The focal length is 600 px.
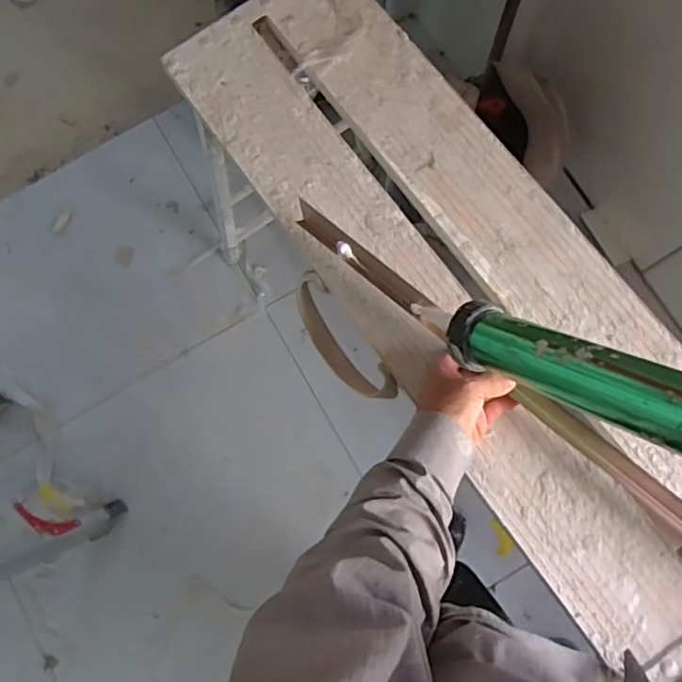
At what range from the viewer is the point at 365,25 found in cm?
74.2

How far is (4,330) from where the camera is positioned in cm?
141.2

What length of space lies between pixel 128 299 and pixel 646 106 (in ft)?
3.943

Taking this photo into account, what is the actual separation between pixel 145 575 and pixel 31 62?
4.391ft

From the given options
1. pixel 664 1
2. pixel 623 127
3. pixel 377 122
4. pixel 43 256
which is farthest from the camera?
pixel 43 256

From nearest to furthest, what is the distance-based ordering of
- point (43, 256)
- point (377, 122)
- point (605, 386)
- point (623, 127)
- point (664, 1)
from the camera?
point (605, 386), point (377, 122), point (664, 1), point (623, 127), point (43, 256)

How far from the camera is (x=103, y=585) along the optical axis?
1322mm

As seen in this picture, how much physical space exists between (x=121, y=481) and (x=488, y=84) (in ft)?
3.799

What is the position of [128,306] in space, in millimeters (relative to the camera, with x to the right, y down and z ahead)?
(-500, -81, 1416)

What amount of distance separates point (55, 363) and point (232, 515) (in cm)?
54.4

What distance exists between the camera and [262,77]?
2.409 feet

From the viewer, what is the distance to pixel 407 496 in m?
0.489

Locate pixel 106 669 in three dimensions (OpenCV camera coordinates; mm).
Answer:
(-505, 708, 1298)

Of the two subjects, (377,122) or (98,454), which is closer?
(377,122)

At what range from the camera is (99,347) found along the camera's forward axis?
140.3 centimetres

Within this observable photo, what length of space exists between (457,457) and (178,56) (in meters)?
0.593

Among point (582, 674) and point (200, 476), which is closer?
point (582, 674)

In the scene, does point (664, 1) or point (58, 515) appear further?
point (58, 515)

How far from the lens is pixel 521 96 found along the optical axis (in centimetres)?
117.7

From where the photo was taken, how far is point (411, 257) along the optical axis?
676 mm

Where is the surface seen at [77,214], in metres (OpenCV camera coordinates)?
(-0.639, -0.308, 1.461)

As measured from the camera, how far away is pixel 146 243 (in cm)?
143.3

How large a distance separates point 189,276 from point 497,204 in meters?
0.907
